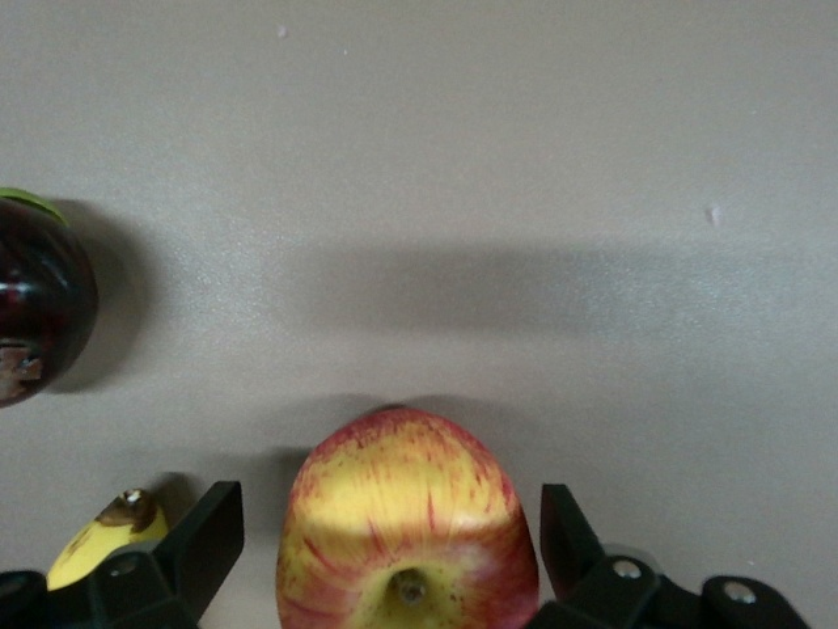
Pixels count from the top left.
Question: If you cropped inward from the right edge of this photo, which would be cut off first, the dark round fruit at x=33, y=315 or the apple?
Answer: the apple

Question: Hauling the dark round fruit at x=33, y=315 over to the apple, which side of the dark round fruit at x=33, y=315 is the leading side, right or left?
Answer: right

